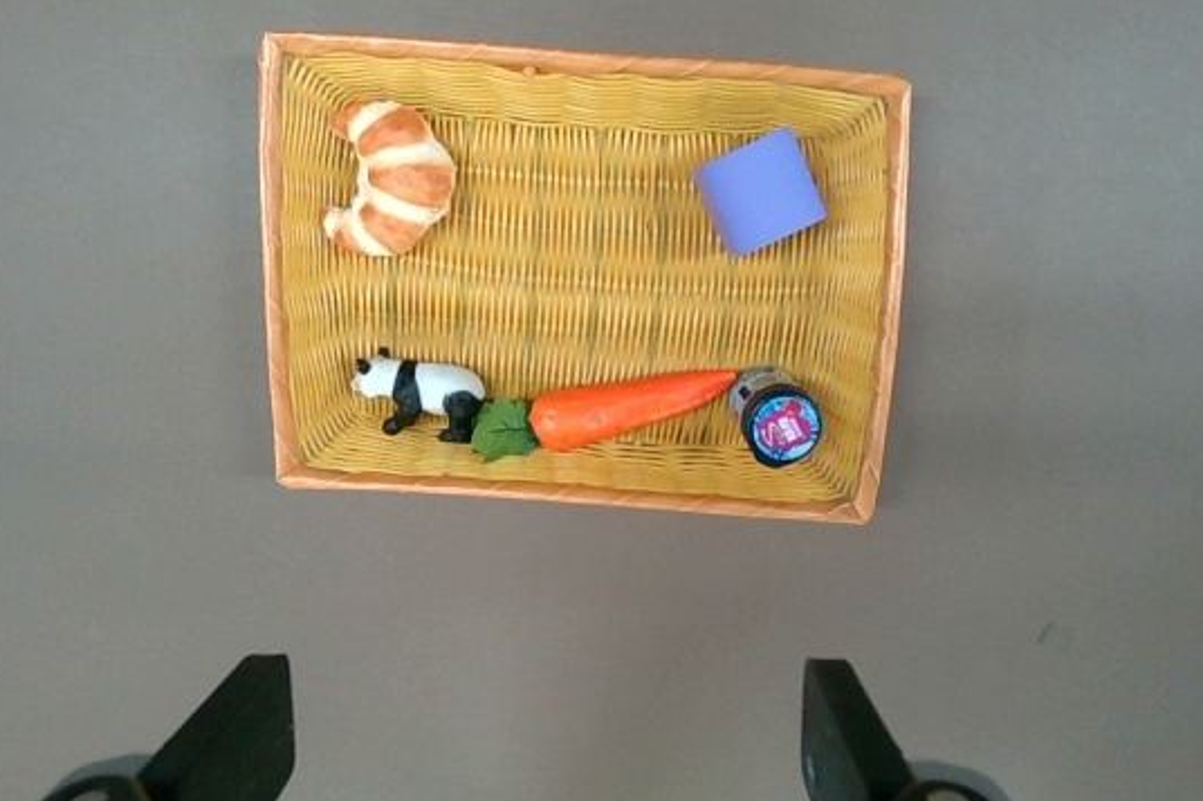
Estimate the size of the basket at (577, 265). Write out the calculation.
Actual size ≈ 39.8 cm
Edge pixels: (266, 258), (898, 297)
Apparent size = √((898 - 266)² + (297 - 258)²) = 633 px
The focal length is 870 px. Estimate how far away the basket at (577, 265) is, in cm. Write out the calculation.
Distance from the camera = focal length × actual size / apparent size = 870 × 39.8 / 633 = 54.7 cm
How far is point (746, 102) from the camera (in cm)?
54.7
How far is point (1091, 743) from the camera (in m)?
0.674
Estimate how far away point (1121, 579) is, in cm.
65.0
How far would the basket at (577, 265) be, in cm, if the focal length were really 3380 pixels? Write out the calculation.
Distance from the camera = focal length × actual size / apparent size = 3380 × 39.8 / 633 = 212.5 cm
